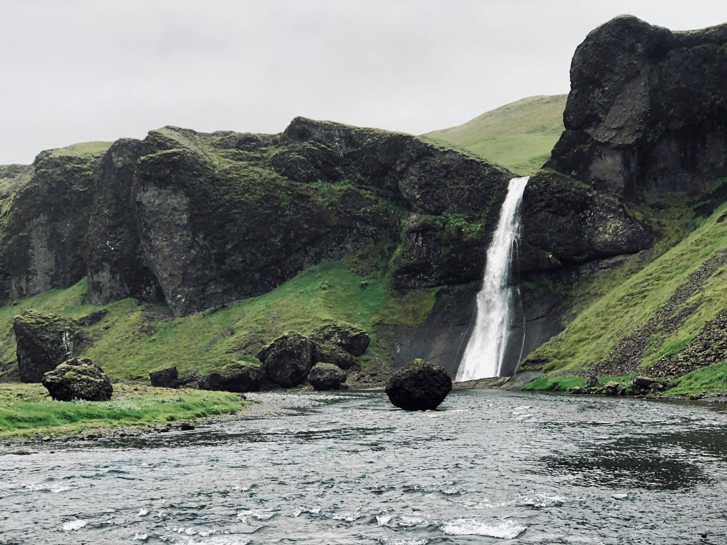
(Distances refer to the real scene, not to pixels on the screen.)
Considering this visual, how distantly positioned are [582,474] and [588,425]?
1472 cm

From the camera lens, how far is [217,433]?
120 ft

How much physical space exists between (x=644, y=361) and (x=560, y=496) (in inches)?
1825

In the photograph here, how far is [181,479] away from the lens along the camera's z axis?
71.1 feet

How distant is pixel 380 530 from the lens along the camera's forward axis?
50.0 feet

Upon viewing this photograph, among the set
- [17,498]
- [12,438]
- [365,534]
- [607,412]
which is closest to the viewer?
[365,534]

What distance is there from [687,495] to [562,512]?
4105mm

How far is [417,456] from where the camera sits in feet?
84.8

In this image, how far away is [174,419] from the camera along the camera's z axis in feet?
143

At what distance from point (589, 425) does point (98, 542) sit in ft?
90.7

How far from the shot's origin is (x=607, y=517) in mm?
15844

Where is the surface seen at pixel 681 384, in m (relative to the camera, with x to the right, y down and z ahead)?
(26.09, 9.17, 51.41)

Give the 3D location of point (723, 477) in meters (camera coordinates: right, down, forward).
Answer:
(11.31, 6.45, 19.67)

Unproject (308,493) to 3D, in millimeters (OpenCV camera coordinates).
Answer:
(-1708, 6892, 19484)

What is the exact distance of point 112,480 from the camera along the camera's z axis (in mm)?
21484

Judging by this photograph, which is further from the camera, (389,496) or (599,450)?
(599,450)

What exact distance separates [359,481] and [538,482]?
5.91m

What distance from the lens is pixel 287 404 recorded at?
63.8 meters

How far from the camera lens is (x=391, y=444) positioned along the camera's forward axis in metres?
30.1

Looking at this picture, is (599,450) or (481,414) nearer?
(599,450)

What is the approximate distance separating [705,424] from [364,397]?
4591cm

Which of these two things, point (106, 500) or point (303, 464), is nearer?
point (106, 500)

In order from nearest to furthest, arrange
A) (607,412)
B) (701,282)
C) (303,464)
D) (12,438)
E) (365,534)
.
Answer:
(365,534)
(303,464)
(12,438)
(607,412)
(701,282)
